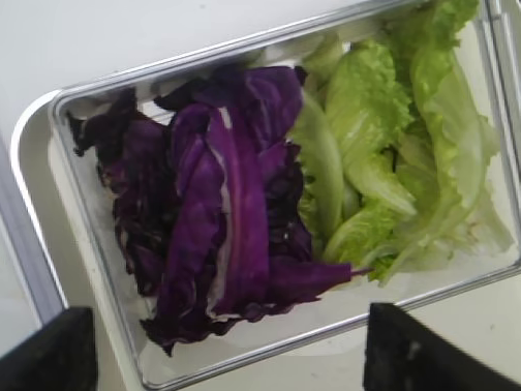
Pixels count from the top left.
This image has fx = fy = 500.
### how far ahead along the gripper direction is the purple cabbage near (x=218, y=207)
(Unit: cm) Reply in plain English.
Along where the gripper points, the separation between its tips and the purple cabbage near (x=218, y=207) is 11.4 cm.

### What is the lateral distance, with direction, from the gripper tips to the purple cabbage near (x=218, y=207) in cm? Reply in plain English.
To line the gripper up with the purple cabbage near (x=218, y=207), it needs to move 0.4 cm to the left.

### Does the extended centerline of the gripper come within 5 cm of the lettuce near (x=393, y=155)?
No.

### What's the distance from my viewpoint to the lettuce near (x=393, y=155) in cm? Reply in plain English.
The depth of the lettuce near (x=393, y=155) is 24.1 cm.

